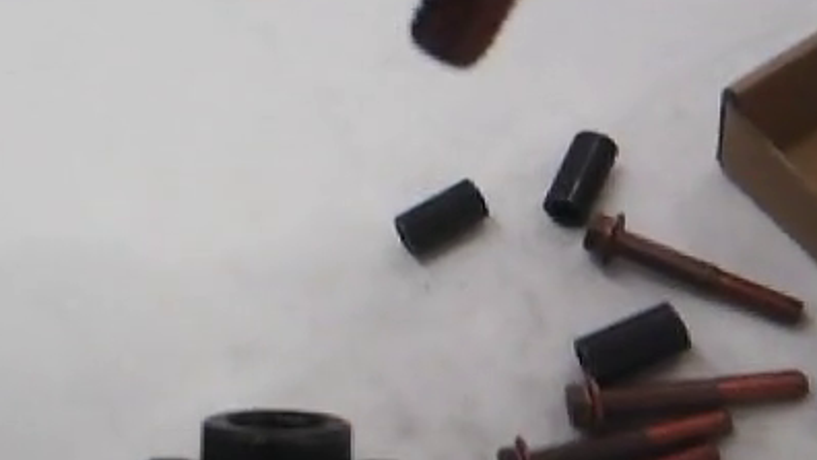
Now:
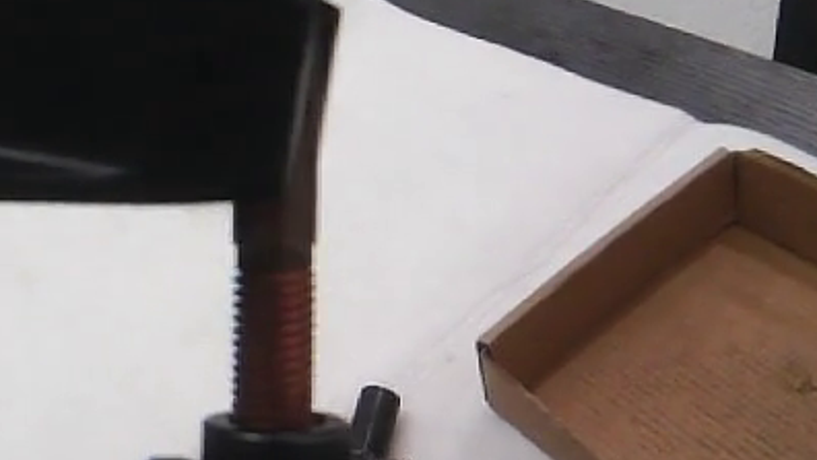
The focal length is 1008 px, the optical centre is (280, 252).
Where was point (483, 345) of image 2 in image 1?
[732, 94]
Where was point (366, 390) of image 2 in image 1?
[580, 137]
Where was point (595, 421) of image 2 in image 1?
out of view
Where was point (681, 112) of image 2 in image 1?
out of view
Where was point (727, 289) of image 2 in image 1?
out of view
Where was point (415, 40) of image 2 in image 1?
out of view
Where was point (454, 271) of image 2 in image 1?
[703, 16]
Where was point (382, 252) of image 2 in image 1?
out of view
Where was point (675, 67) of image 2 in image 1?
out of view
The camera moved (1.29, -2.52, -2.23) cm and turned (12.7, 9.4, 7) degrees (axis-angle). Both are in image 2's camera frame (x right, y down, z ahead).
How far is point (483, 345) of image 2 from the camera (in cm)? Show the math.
Same point in image 1: (732, 94)
Lens distortion: small
Without the rotation = (732, 94) rotated by (-12.7, -9.4, -7) degrees = (533, 281)
Parallax in y = 281 - 345 = -64 px
Pixels from centre = 281 - 252 = 29 px
Depth = (focal length * move down - pixels from centre * move ahead) / parallax = (1008 * (-2.52) - 29 * (-2.23)) / (-64) = (-2540.16 - (-64.67)) / (-64) = -2475.49 / (-64) = 38.7 cm
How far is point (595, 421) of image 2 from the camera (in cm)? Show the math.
Same point in image 1: out of view, so can't triangulate
Estimated depth: about 40.2 cm
